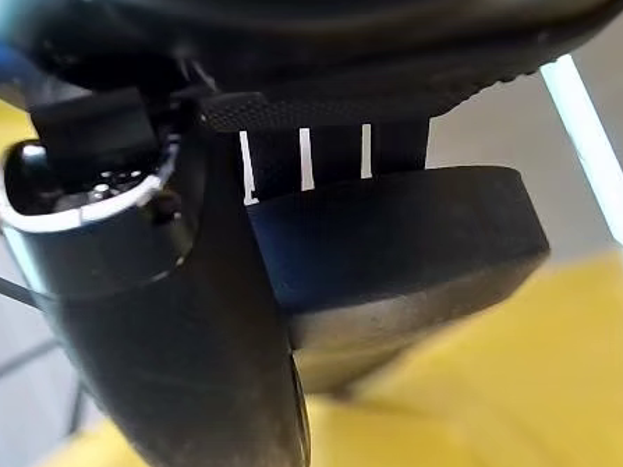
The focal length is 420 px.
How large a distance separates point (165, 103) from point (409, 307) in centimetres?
5.9

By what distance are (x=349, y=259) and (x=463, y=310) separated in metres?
0.030

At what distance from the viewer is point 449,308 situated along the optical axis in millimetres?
91

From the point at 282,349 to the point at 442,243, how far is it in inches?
1.55

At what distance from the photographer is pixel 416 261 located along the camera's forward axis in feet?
0.280

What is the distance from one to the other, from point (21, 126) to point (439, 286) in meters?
0.317

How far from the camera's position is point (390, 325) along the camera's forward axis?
0.285ft

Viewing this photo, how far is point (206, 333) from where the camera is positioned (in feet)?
0.212

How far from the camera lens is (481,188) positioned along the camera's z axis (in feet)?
0.313

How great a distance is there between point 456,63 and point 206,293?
0.047 meters

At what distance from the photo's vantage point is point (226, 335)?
0.066 meters

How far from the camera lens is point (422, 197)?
0.294 ft

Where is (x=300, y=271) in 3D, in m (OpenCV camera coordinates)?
(-0.002, 0.007, 0.080)

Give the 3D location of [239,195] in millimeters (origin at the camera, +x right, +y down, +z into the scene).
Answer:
(-12, -6, 67)

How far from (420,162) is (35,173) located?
78mm

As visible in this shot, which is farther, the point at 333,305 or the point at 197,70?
the point at 333,305

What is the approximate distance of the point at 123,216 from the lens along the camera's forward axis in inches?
2.10

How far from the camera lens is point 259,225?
0.280 feet

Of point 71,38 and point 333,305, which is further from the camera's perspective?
point 333,305

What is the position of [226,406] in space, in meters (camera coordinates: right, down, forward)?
(-0.015, 0.030, 0.073)

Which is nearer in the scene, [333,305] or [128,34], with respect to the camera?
[128,34]
